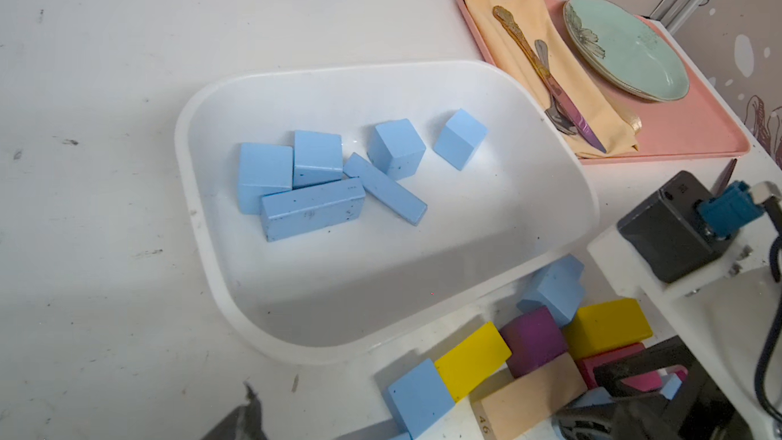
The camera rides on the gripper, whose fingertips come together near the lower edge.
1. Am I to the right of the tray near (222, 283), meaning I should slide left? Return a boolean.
true
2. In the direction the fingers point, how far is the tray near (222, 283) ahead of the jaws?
about 6.6 cm
